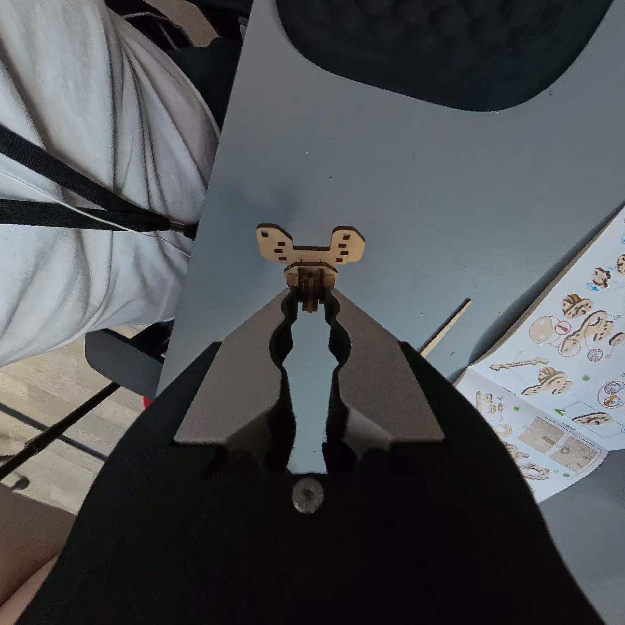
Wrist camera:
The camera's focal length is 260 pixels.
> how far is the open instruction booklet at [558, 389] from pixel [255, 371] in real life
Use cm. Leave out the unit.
25.4
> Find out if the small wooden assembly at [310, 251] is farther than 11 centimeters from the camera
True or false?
true
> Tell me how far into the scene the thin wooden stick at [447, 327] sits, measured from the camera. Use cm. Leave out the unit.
22.0
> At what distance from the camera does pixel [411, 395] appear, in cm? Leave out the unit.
7.5
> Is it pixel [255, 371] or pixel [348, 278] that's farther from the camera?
pixel [348, 278]
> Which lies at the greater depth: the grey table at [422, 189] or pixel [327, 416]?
pixel [327, 416]
